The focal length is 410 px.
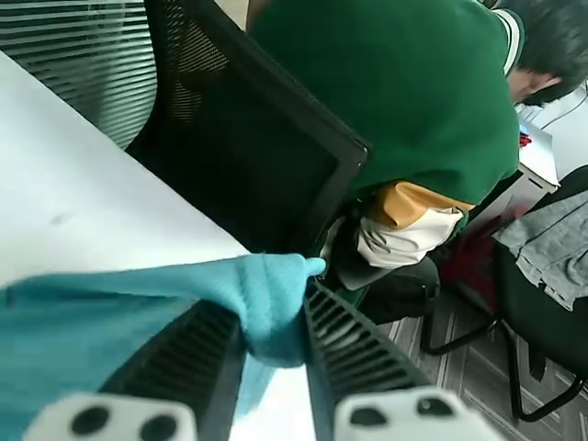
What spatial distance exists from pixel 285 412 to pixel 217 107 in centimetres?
39.9

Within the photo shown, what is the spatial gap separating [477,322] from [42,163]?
1.92 m

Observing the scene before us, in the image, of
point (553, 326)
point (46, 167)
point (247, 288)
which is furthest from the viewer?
point (553, 326)

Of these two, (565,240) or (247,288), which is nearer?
(247,288)

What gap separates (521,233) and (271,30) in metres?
1.25

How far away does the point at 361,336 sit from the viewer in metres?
0.10

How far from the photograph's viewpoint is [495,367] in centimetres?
182.7

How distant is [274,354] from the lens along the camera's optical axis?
119mm

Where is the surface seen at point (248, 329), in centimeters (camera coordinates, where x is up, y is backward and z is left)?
(-3.0, -11.6, 1.5)

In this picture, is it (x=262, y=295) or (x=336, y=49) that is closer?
(x=262, y=295)

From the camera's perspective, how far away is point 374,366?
9.2 cm

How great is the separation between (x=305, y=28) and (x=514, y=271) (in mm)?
1263

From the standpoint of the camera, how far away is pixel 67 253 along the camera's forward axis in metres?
0.43

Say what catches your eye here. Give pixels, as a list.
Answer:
- black mesh chair [265, 156]

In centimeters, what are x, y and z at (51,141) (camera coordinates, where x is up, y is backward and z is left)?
(9.8, -51.0, 30.8)

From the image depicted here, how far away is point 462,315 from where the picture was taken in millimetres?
1921

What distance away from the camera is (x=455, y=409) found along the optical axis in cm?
7.5

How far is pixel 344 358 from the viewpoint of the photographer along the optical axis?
95 millimetres
